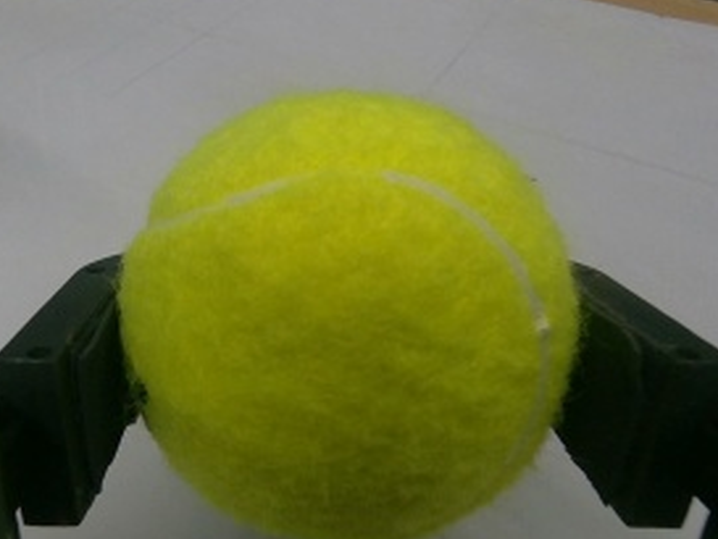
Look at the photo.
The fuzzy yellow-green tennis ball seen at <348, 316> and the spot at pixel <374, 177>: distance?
1.3 cm
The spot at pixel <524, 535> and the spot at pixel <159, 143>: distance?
18.5 cm
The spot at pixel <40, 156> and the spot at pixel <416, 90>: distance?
16.4 cm
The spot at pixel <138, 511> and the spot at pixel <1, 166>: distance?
15.0 cm
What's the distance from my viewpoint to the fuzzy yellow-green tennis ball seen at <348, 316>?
5.0 cm
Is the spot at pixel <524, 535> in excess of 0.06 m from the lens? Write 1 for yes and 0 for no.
1
